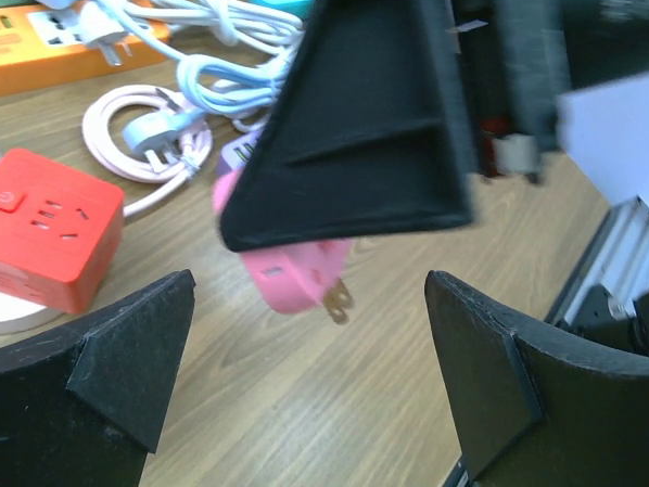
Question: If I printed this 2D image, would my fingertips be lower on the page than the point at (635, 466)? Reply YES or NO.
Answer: NO

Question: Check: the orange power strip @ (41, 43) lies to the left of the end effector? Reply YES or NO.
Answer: YES

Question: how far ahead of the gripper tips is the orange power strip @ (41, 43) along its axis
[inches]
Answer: 8.7 inches

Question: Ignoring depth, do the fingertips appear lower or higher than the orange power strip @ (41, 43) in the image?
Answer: lower

